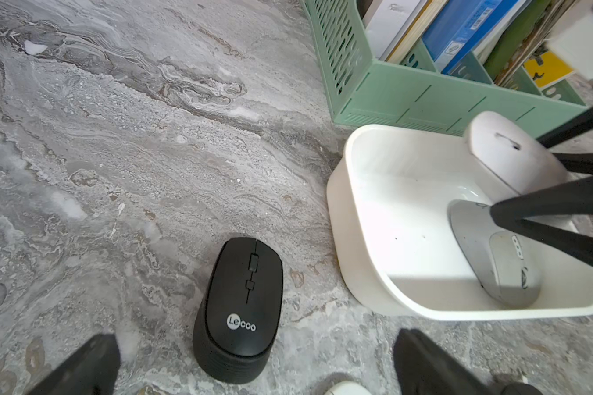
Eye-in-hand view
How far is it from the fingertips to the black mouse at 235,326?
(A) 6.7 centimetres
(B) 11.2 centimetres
(B)
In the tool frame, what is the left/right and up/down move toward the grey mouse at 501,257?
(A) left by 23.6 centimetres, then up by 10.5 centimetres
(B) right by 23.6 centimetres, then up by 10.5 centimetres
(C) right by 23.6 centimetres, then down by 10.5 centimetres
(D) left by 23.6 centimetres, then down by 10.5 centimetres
(C)
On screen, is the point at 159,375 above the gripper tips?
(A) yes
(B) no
(B)
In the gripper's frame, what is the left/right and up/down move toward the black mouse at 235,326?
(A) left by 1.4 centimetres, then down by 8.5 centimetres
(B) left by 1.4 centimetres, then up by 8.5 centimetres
(A)
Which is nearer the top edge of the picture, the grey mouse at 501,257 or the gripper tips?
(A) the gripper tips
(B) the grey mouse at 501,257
(B)
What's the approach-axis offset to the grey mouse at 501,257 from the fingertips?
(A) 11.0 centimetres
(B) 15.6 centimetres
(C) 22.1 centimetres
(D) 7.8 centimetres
(B)
